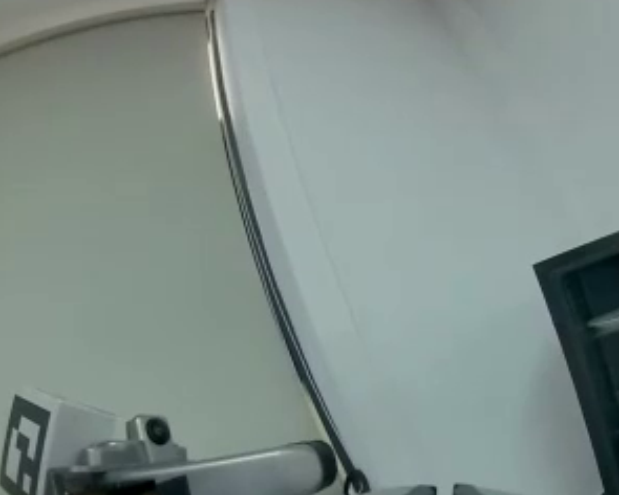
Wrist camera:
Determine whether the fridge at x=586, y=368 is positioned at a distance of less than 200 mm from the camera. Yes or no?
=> no
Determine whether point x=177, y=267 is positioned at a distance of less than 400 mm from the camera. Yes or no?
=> no
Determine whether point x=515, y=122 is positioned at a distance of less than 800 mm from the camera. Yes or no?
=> no
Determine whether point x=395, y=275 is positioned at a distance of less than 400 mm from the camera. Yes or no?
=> no
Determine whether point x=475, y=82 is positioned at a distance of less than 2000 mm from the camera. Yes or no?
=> yes
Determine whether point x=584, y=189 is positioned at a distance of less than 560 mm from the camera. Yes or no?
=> no
